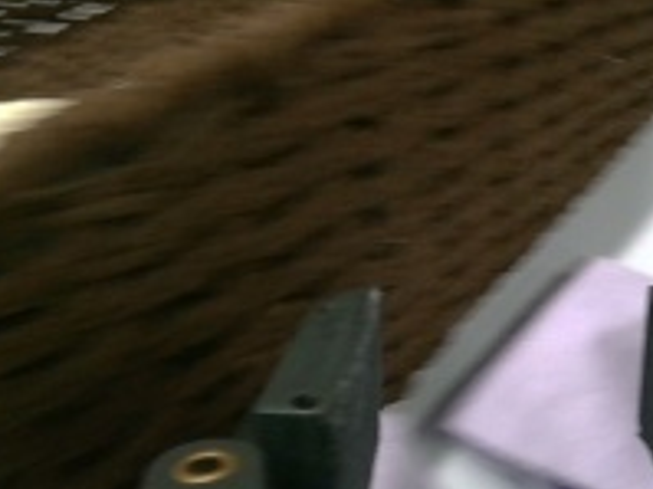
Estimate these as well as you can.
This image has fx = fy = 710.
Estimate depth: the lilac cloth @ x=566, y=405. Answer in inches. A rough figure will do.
approx. 7 inches

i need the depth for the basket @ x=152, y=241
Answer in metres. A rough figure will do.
approx. 0.12 metres

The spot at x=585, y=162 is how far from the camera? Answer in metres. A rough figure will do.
approx. 0.25 metres

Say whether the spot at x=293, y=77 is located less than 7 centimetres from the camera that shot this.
no

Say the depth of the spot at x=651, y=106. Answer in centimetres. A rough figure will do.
approx. 28 centimetres

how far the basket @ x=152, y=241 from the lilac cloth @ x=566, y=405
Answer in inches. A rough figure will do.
approx. 5 inches

